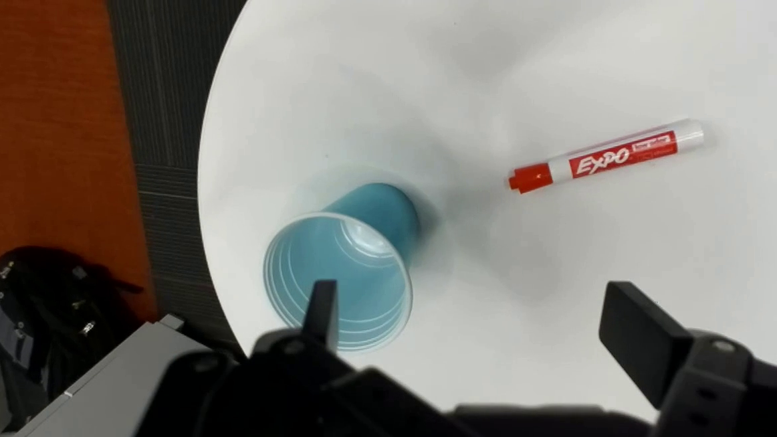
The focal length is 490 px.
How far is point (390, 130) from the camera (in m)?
0.363
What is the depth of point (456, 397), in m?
0.449
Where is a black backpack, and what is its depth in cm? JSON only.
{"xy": [61, 315], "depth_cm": 124.0}
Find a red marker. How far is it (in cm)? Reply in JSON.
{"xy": [674, 138], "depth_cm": 31.2}
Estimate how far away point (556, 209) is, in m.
0.360
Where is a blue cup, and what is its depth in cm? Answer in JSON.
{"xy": [350, 243], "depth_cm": 40.7}
